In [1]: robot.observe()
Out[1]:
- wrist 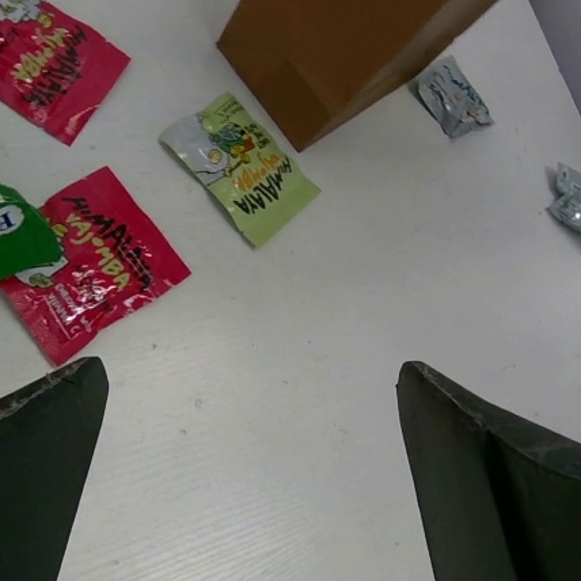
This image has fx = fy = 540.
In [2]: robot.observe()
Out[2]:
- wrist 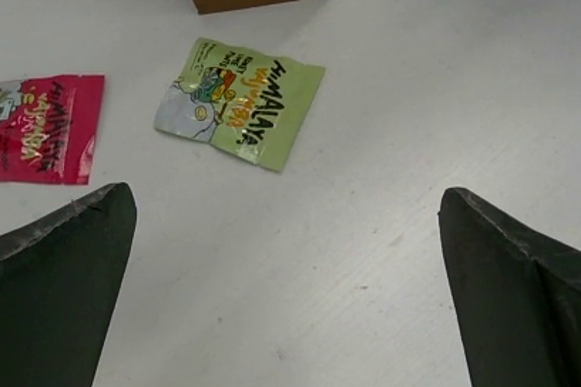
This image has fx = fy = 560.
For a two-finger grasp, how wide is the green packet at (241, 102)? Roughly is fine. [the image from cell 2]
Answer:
10 centimeters
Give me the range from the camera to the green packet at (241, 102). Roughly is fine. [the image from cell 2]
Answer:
41 centimeters
